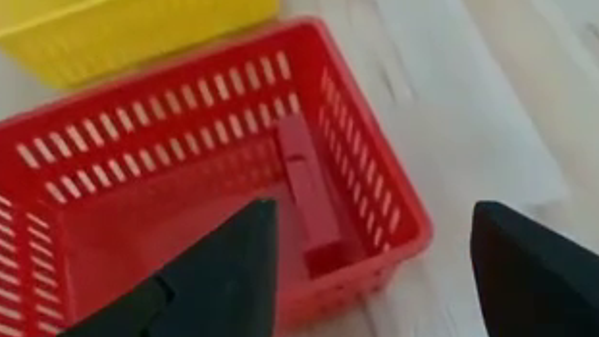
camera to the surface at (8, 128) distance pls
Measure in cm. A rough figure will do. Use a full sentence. The distance between the lens and the surface at (8, 128) is 25cm.
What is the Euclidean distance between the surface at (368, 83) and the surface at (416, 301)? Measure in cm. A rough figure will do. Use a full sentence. The actual distance between the surface at (368, 83) and the surface at (416, 301) is close to 11cm.
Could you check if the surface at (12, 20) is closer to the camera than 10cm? No
